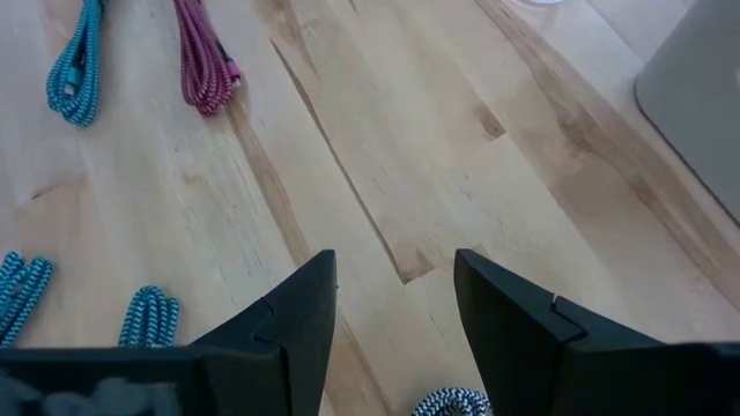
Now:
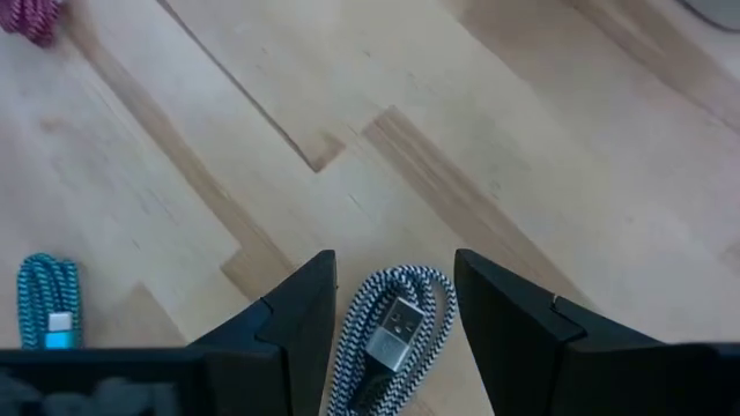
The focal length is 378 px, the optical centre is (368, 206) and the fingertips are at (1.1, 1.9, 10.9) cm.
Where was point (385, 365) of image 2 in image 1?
out of view
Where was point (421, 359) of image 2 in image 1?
out of view
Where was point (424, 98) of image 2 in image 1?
[508, 245]
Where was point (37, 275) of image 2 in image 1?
[150, 307]
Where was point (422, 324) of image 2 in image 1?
out of view
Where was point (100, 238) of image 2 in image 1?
[203, 286]
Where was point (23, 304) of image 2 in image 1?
[133, 330]
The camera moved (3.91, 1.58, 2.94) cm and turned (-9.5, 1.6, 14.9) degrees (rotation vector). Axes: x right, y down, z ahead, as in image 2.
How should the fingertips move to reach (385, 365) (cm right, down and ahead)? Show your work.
Same point in image 1: out of view, so can't triangulate
Depth ≈ 13.7 cm
Right of the camera = (x - centre x) × depth / focal length = (385 - 368) × 13.7 / 378 = 0.6 cm
Down from the camera = (y - centre y) × depth / focal length = (365 - 206) × 13.7 / 378 = 5.8 cm
From the fingertips = (right, down, depth) - fingertips = (0.6, 5.8, 13.7) - (1.1, 1.9, 10.9) = (-0.5, 3.9, 2.8) cm
Between the fingers? no
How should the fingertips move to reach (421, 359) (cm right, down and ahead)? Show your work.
Same point in image 1: out of view, so can't triangulate
Depth ≈ 14.1 cm
Right of the camera = (x - centre x) × depth / focal length = (421 - 368) × 14.1 / 378 = 2.0 cm
Down from the camera = (y - centre y) × depth / focal length = (359 - 206) × 14.1 / 378 = 5.7 cm
From the fingertips = (right, down, depth) - fingertips = (2.0, 5.7, 14.1) - (1.1, 1.9, 10.9) = (0.9, 3.8, 3.2) cm
Between the fingers? no
